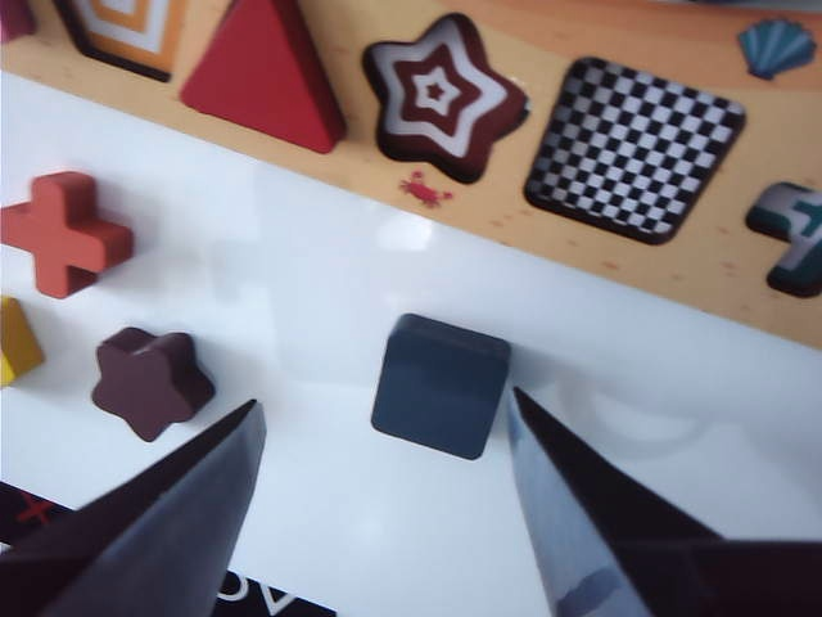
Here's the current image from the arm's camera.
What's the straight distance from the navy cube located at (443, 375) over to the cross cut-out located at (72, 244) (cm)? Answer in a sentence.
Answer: In the real scene, the navy cube located at (443, 375) and the cross cut-out located at (72, 244) are separated by 10.7 centimeters, point to point.
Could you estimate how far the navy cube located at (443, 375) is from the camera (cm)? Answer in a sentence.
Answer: In camera coordinates, the navy cube located at (443, 375) has a depth of 15.1 centimeters.
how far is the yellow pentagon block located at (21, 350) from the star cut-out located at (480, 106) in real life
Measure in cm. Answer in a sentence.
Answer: The direct distance between the star cut-out located at (480, 106) and the yellow pentagon block located at (21, 350) works out to 16.3 centimeters.
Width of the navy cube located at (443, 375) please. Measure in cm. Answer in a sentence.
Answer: The estimated width of the navy cube located at (443, 375) is 3.1 centimeters.
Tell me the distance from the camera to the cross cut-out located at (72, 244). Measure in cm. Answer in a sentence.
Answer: The z-distance from the camera to the cross cut-out located at (72, 244) is 16.0 centimeters.
